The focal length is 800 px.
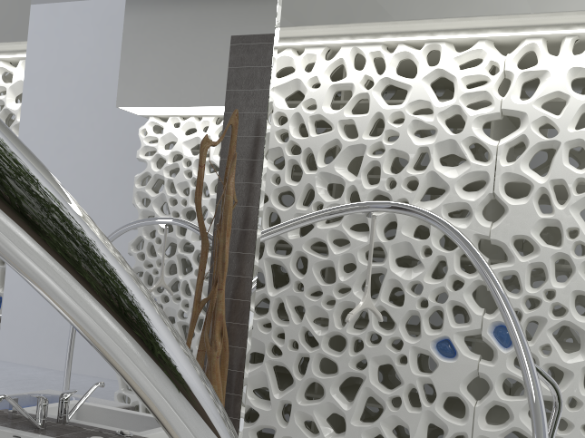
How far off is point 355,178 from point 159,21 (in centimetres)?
229

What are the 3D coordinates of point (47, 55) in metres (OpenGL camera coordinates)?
(-0.95, 0.63, -3.17)

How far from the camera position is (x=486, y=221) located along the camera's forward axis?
4.66 m

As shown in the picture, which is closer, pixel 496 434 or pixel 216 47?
pixel 216 47

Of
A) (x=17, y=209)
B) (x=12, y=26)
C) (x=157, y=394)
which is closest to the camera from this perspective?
(x=17, y=209)

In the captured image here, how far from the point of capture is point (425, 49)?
4.90m

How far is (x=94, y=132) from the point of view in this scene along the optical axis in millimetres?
3036

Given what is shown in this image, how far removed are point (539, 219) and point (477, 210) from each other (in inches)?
13.9

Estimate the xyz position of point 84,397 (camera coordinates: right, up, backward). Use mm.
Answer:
(-767, -660, -2940)

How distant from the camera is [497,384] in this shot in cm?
452

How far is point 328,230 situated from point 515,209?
1146 mm

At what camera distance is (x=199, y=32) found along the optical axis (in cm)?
288

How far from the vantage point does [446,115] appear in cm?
482

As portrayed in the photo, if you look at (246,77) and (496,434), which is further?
(496,434)

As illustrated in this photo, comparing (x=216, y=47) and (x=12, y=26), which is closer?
(x=216, y=47)

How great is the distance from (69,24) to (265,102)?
93cm

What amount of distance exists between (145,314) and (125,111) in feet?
8.16

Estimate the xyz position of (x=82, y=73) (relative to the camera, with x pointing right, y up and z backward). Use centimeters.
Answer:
(-80, 55, -309)

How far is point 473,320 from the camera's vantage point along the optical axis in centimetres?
459

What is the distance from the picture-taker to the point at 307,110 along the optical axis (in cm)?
521

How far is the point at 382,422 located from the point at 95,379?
7.60ft

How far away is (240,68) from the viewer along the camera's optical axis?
2791mm

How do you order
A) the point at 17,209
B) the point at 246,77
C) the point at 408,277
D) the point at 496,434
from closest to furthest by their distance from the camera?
the point at 17,209 < the point at 246,77 < the point at 496,434 < the point at 408,277
